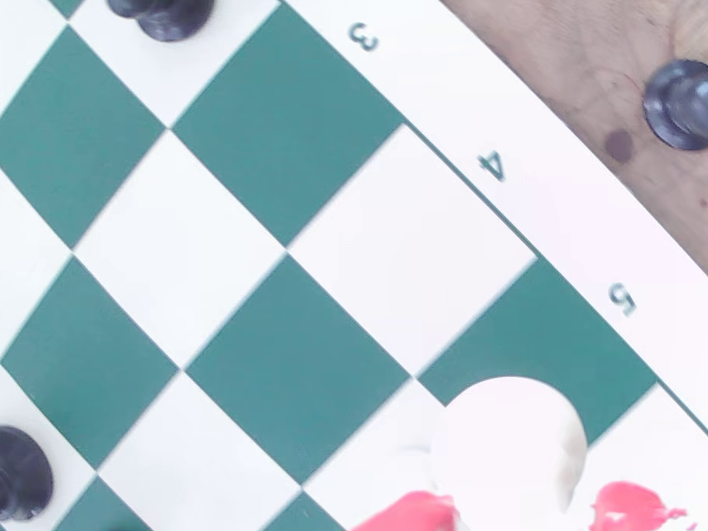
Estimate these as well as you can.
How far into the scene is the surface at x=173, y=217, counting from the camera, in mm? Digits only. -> 207
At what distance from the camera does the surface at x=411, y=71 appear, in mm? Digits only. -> 193
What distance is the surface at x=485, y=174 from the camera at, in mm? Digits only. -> 194
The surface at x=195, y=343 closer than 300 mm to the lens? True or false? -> True
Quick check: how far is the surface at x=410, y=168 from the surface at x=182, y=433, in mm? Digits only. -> 80
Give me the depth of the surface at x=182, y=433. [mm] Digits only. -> 215
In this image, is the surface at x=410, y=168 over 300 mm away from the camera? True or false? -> False
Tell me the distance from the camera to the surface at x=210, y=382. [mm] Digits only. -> 212
